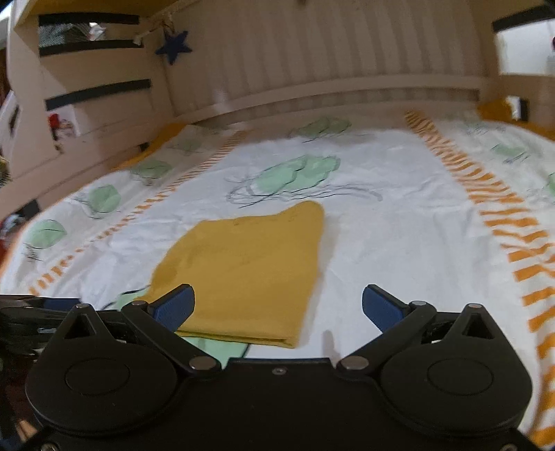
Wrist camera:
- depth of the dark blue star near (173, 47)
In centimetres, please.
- That's 119.9 cm.
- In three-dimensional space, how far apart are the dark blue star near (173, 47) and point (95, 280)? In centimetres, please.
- I get 149.2 cm.
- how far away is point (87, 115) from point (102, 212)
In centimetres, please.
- Best guess: 62.6 cm.
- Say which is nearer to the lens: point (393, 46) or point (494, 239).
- Should be point (494, 239).
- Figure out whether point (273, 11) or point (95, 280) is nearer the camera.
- Point (95, 280).
